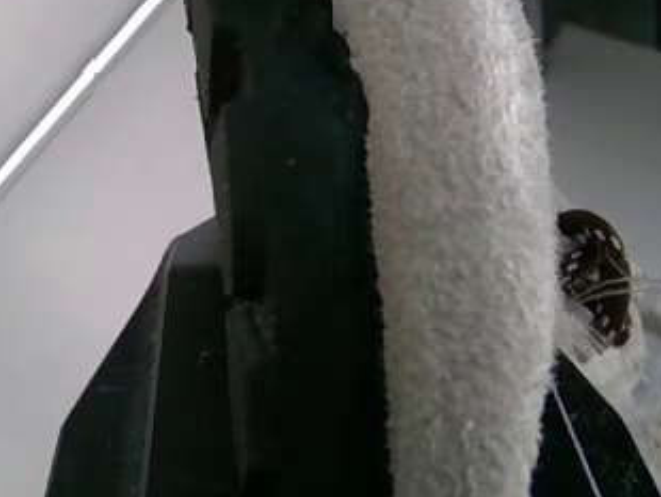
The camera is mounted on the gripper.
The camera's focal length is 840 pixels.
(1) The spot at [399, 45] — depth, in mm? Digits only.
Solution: 62
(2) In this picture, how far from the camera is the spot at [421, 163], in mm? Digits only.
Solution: 59
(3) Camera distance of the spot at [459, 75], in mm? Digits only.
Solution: 60
